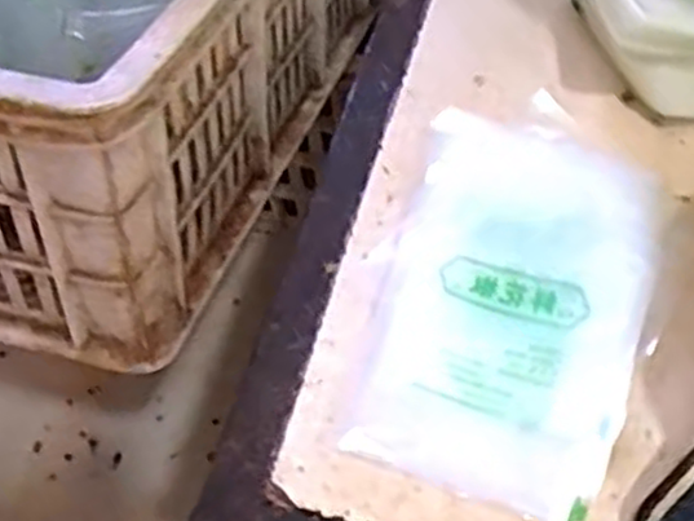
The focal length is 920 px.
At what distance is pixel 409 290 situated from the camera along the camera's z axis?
0.405 meters

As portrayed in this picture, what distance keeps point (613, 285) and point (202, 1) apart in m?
0.215

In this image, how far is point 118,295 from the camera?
42.2 centimetres

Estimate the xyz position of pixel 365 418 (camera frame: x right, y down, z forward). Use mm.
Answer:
(8, 65, 379)

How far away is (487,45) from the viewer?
0.477 metres

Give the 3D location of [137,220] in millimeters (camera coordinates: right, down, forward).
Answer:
(-92, -18, 408)

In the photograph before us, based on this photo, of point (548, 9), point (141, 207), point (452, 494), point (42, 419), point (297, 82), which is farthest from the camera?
point (42, 419)

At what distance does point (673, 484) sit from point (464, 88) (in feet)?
0.727

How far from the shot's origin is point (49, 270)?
16.65 inches

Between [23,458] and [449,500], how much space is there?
1.919ft

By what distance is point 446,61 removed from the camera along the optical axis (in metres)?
0.475

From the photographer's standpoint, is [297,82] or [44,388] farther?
[44,388]

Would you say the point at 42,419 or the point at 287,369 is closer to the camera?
the point at 287,369

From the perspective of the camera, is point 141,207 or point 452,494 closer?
point 452,494

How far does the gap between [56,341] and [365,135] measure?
0.589ft

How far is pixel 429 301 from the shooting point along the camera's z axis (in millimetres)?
401

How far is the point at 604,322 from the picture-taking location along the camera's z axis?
38.2 centimetres

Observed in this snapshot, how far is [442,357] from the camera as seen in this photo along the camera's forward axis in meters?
0.388

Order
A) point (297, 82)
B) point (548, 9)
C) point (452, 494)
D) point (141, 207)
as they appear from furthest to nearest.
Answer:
point (297, 82), point (548, 9), point (141, 207), point (452, 494)

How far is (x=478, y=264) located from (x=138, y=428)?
0.534m

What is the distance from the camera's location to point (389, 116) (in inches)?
17.97

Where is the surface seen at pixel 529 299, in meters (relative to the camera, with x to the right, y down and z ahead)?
(0.079, 0.017, 0.395)
